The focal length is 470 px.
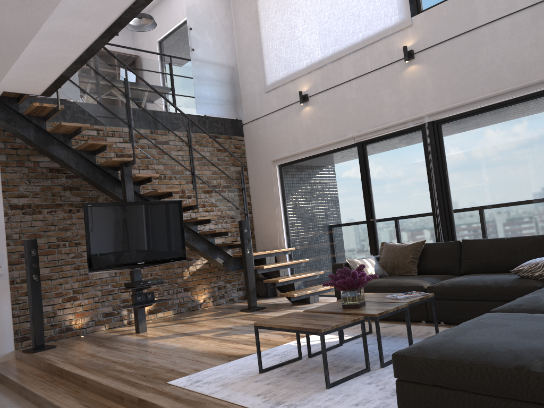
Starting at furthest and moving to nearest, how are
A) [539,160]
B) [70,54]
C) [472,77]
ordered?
[472,77]
[539,160]
[70,54]

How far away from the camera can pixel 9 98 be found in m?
5.05

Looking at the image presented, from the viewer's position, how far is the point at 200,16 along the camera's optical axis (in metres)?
7.50

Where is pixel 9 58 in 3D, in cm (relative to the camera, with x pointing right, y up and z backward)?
(-164, 96, -294)

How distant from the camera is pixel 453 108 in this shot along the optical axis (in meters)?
5.18

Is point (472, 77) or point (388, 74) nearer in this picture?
point (472, 77)

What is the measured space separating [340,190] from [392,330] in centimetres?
274

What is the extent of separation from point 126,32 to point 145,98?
5835mm

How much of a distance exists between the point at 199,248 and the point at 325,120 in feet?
8.18

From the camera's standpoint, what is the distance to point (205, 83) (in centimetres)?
742

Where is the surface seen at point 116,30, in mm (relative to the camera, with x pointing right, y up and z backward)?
(-1207, 1408, -3659)

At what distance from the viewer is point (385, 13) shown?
5.76 m

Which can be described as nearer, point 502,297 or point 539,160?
point 502,297

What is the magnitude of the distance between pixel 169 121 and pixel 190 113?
3.43 metres

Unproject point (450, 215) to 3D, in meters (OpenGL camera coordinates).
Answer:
(2.03, -0.05, -5.34)

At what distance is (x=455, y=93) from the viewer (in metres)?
5.17

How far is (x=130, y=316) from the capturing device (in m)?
6.23

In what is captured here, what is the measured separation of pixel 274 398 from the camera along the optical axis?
271 cm

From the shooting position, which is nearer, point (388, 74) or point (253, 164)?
point (388, 74)

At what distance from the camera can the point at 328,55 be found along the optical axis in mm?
6465

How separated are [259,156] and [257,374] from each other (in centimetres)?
485

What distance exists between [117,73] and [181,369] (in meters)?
3.54

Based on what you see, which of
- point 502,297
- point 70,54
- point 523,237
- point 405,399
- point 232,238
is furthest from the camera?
point 232,238
